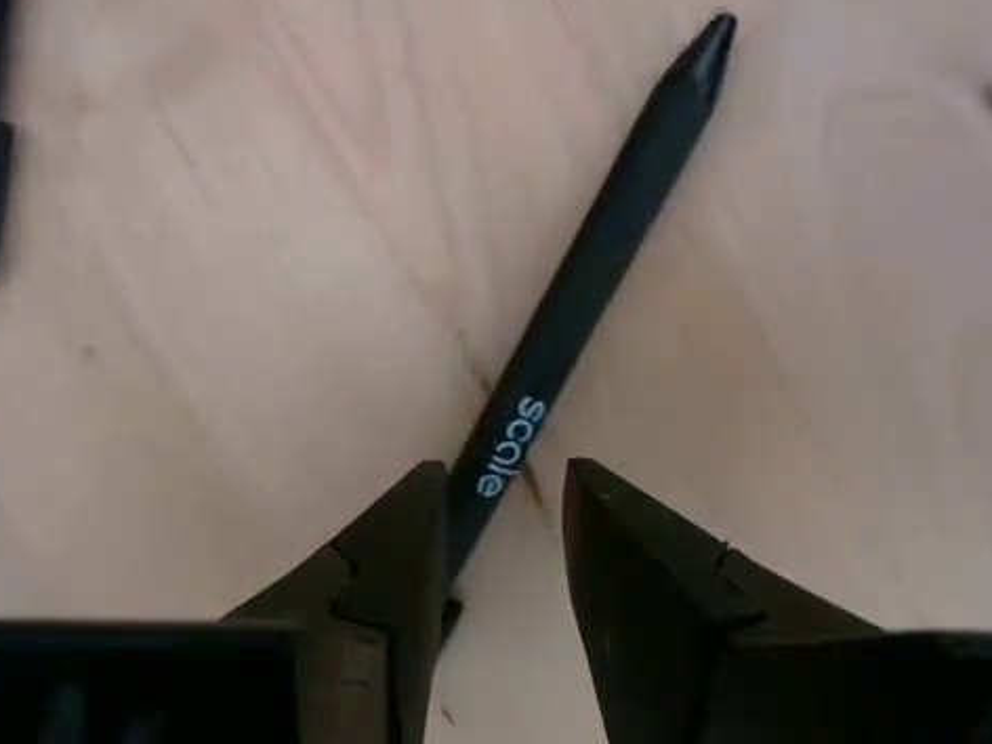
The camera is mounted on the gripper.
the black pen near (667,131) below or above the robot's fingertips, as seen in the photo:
above
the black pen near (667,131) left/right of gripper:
right
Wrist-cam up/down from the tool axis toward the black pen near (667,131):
up
